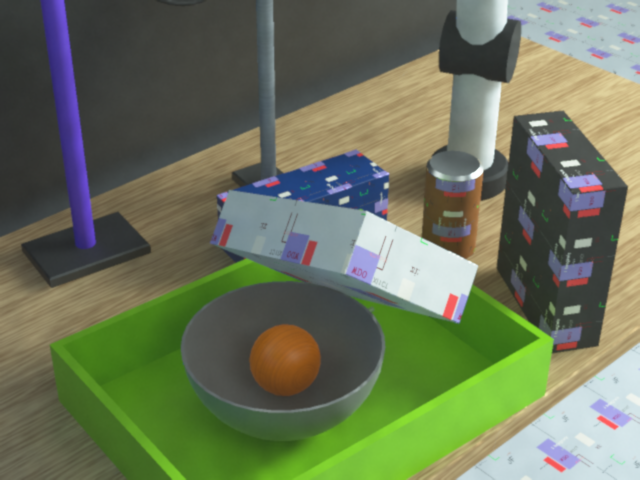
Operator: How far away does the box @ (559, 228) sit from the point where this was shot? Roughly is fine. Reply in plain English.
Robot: Depth: 1161 millimeters.
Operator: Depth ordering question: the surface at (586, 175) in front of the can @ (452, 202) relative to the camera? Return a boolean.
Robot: true
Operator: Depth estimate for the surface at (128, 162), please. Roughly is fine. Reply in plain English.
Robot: The surface at (128, 162) sits about 1549 millimeters away.
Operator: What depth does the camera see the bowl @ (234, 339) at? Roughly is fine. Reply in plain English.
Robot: 1193 millimeters, roughly.
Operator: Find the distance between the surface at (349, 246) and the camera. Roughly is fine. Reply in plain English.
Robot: It's 992 millimeters away.
